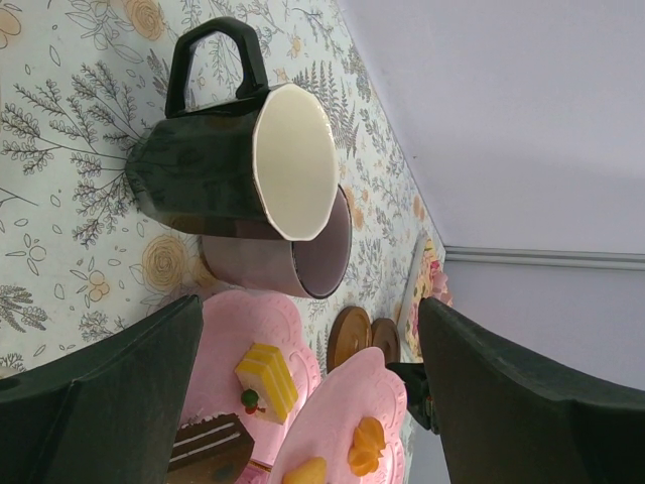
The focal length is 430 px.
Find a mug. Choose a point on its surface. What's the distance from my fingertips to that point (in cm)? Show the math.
Where the fingertips would meet: at (310, 301), depth ≈ 14.9 cm
Mug: at (233, 166), depth ≈ 20.6 cm
Forward = object depth − fingertip depth = 20.6 − 14.9 = 5.7 cm
Right of the fingertips ≈ -3.7 cm
Down from the fingertips ≈ -5.7 cm
Distance = √(forward² + right² + down²) = √(5.7² + (-3.7)² + (-5.7)²) = 8.9 cm
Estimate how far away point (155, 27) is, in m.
0.28
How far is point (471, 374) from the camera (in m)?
0.10
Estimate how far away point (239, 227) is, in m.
0.23
